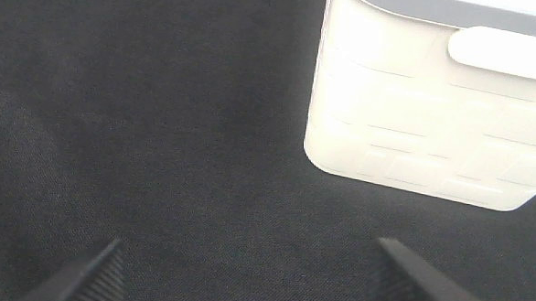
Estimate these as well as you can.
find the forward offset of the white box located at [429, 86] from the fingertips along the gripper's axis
About 21.7 centimetres along the axis.
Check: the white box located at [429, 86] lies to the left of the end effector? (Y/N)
N.
